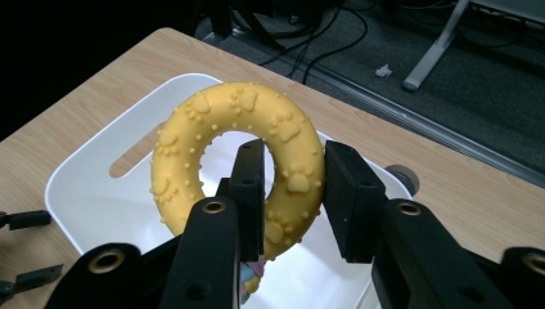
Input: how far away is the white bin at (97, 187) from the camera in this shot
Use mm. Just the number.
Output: 268
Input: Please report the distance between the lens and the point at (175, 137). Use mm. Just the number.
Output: 97
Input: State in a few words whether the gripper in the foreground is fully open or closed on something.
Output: Closed on something
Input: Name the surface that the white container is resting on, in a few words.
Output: A light wood-grain tabletop
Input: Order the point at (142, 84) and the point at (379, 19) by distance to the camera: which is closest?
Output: point at (142, 84)
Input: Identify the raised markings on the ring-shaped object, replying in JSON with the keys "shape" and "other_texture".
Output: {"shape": "paw prints", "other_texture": "small raised bumps"}
